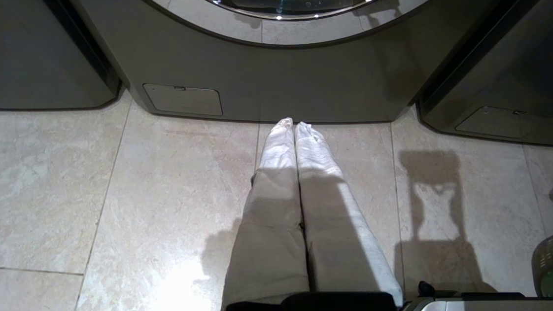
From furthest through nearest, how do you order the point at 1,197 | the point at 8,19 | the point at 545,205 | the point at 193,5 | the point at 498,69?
the point at 545,205 → the point at 1,197 → the point at 498,69 → the point at 8,19 → the point at 193,5

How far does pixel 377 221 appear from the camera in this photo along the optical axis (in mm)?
739

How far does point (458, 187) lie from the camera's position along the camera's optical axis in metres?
0.781

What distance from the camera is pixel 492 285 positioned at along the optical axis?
70.0cm

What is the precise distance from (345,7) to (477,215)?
0.581 m

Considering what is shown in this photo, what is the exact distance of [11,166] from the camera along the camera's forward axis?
73.9 cm

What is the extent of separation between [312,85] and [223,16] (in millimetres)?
245

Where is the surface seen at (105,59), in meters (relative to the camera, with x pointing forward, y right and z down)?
(0.718, -0.389, -0.219)

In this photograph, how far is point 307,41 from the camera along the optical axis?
51.8 cm

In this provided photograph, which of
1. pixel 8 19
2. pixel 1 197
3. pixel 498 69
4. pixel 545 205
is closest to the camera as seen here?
pixel 8 19

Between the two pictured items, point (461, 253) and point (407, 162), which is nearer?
point (461, 253)

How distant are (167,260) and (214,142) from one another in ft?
0.951

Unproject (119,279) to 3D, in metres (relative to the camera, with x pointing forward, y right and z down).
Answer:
(0.665, -0.329, 0.260)

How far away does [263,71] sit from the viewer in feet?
1.999

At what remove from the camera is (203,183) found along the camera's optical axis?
752 millimetres

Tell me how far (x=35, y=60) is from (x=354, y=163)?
70.9 centimetres

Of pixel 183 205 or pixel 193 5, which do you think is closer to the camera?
pixel 193 5

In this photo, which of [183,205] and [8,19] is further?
[183,205]

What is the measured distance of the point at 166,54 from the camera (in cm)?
56.9

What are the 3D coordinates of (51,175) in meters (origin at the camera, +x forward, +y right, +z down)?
(0.736, -0.526, 0.047)

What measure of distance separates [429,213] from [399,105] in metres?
0.256

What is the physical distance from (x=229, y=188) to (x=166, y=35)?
1.185 ft

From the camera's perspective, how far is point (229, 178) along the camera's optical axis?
0.759m
